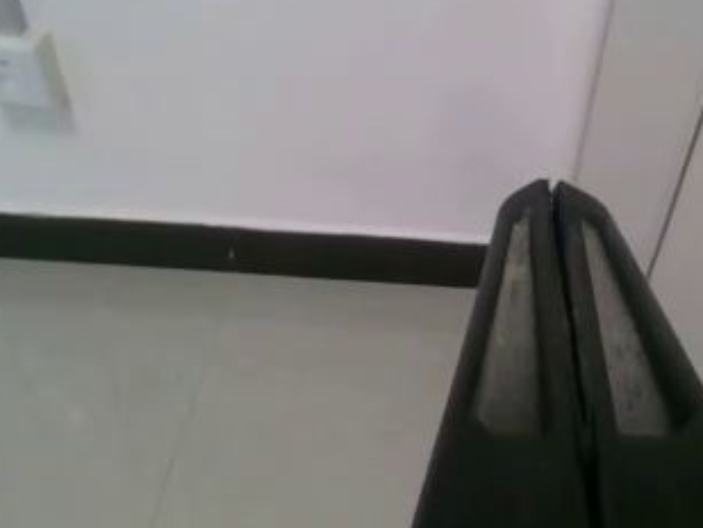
1. Distance of the spot at pixel 199,433 from the lens in cm? A rough figure will do.
That's 84 cm.
2. How far from the camera would you say the spot at pixel 344,495 is in cm? A rough figure will do.
Roughly 79 cm from the viewpoint.
3. If I'm looking through this camera, how far away is the spot at pixel 219,367 in cm? A rough figure will do.
Somewhere near 90 cm.
4. camera to the spot at pixel 442,139 distance pls
Measure in cm. A rough figure will do.
That's 84 cm.
5. Distance from camera to the spot at pixel 55,51: does it exceed 50 cm? Reply YES or NO.
YES
